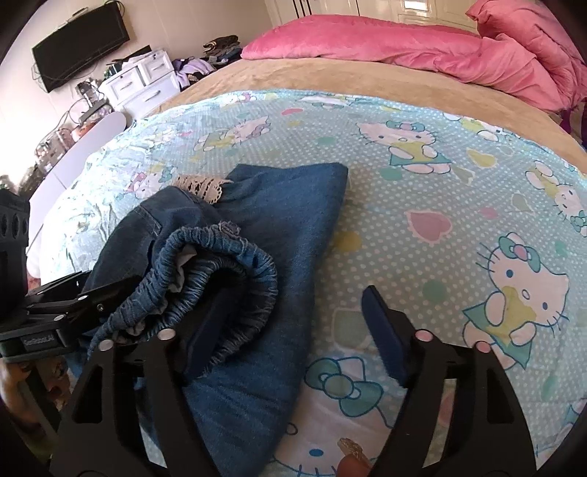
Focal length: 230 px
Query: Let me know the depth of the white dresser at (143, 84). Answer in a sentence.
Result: It's about 107.1 centimeters away.
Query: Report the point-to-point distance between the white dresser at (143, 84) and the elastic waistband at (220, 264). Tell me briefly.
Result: Looks like 176.4 centimeters.
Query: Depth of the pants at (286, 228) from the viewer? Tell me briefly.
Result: 14.0 centimeters or so.
